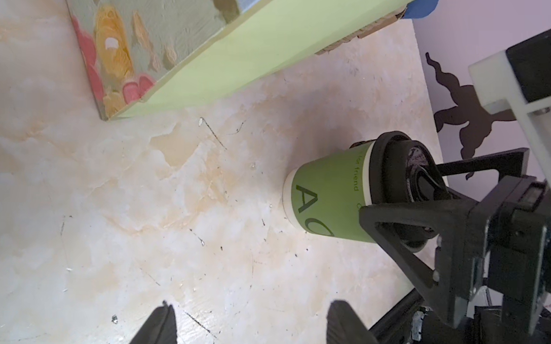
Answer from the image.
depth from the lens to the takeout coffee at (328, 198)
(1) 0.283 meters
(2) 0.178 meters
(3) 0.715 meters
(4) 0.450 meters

1

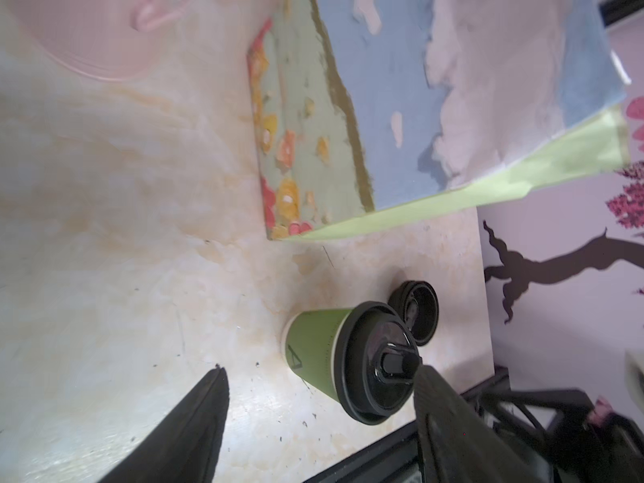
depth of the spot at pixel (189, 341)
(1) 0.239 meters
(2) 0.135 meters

1

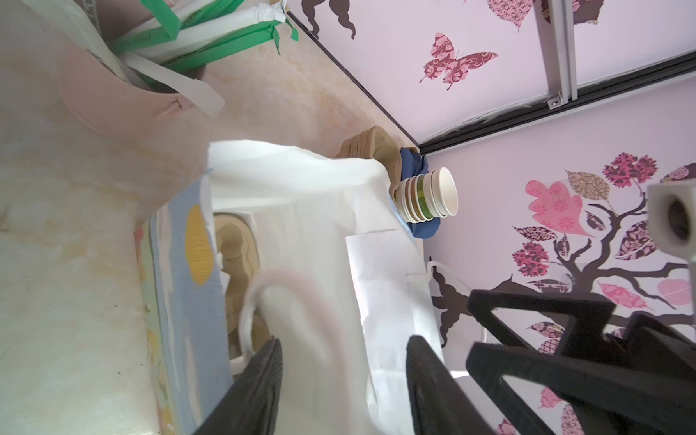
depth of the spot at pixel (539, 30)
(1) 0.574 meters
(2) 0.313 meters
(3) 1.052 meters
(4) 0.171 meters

1

